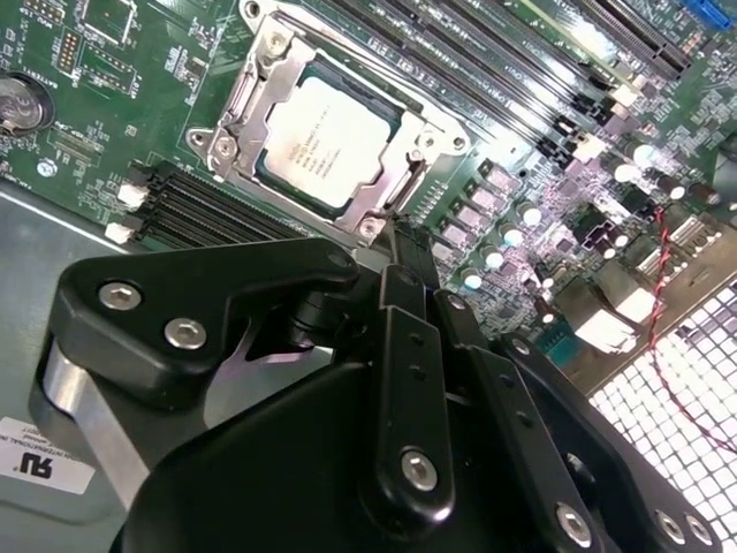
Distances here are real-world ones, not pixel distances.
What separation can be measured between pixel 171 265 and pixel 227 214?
12.8 cm

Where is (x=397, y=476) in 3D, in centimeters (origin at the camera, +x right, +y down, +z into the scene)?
(0.4, 2.7, 6.1)

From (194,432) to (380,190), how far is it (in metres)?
0.141

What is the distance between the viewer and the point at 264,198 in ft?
0.662

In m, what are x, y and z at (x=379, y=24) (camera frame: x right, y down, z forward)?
(0.004, -0.091, 0.165)

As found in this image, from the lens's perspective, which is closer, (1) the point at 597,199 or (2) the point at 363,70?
(2) the point at 363,70

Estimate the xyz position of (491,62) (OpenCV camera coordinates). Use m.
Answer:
(0.047, -0.080, 0.172)

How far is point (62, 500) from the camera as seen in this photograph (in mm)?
127

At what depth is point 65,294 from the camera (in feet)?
0.223

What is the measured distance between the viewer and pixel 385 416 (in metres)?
0.070

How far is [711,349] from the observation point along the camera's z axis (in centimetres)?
17.7

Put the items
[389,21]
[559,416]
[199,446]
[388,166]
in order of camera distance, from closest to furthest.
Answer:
1. [199,446]
2. [559,416]
3. [389,21]
4. [388,166]

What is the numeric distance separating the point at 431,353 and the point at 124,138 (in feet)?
0.554

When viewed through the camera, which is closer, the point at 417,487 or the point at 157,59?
the point at 417,487

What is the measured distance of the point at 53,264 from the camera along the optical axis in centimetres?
18.6

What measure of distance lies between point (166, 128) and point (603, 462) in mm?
191

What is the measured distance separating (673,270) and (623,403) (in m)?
0.064

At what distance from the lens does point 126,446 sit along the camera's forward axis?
0.065m

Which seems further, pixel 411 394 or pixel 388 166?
pixel 388 166

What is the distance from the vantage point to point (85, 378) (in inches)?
2.78

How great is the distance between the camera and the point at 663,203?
0.203m

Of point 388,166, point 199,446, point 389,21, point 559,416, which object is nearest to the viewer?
point 199,446

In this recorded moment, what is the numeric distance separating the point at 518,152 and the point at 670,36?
6.6 cm
